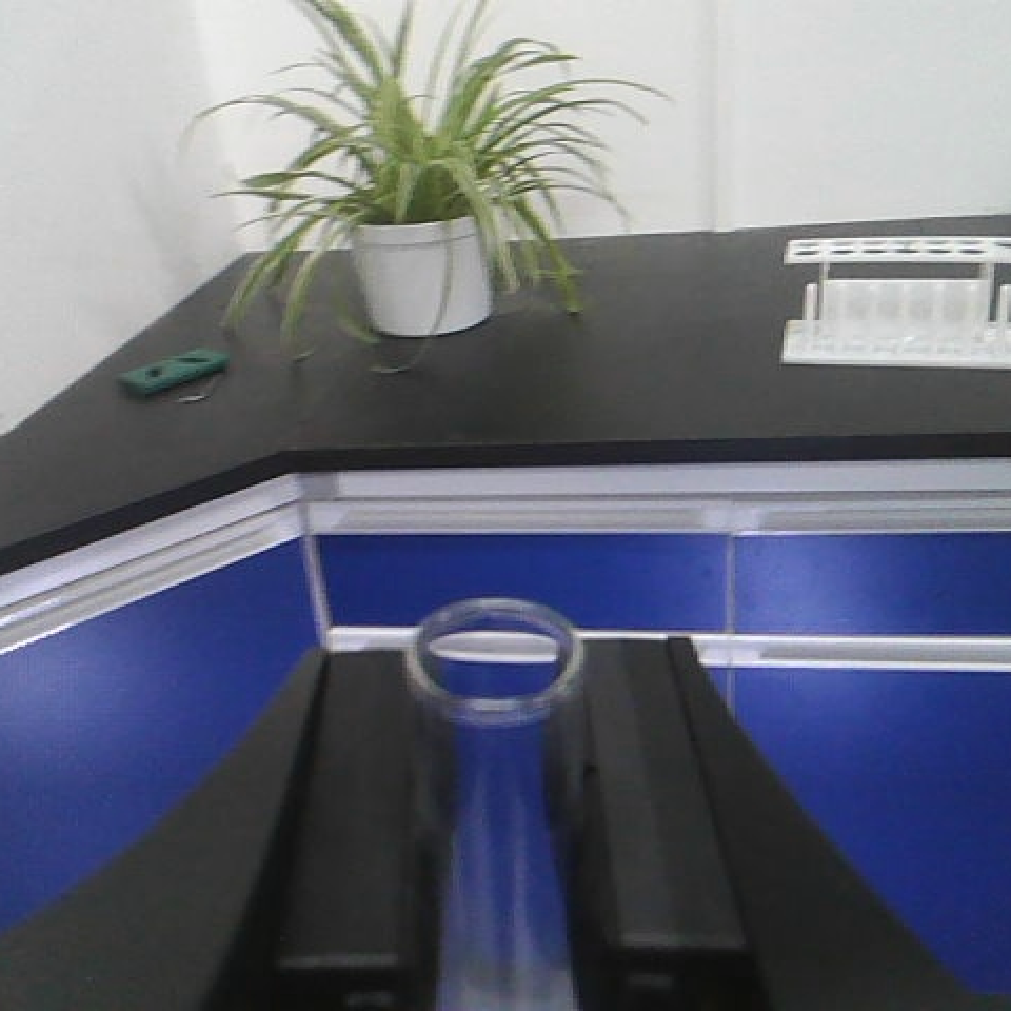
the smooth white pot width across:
140 mm.
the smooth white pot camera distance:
1121 mm.
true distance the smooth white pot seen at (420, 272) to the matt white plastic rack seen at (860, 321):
453 mm.
